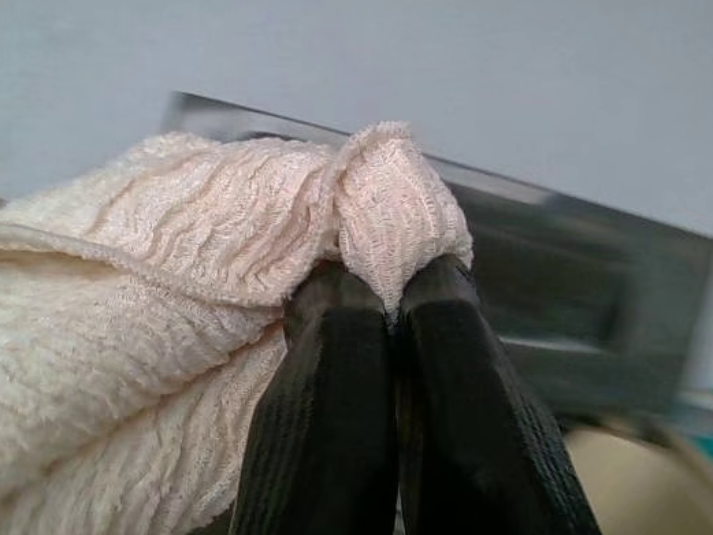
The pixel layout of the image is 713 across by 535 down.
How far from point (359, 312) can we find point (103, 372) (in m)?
0.04

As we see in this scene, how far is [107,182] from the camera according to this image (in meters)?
0.10

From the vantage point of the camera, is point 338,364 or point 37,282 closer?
point 338,364

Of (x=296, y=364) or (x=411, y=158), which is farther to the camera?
(x=411, y=158)

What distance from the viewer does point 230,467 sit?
90 mm

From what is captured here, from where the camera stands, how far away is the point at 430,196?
0.287ft

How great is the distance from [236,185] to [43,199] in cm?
3.5

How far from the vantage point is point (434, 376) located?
66 millimetres

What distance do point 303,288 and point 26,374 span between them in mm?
41

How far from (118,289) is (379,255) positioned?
4.2cm

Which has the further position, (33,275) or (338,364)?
(33,275)

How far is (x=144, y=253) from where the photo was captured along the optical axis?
8.6cm

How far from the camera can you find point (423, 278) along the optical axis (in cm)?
8.1

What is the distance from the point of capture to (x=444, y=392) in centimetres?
6.4

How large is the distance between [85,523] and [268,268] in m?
0.05

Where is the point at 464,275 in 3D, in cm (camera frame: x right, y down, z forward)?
(1.6, 0.1, 8.4)

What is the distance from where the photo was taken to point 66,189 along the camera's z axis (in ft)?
0.32

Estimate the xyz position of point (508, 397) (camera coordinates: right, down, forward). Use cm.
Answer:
(1.7, 1.4, 6.3)

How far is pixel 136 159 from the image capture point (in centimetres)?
10.2

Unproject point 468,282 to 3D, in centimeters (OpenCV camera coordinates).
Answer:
(1.6, 0.2, 8.2)
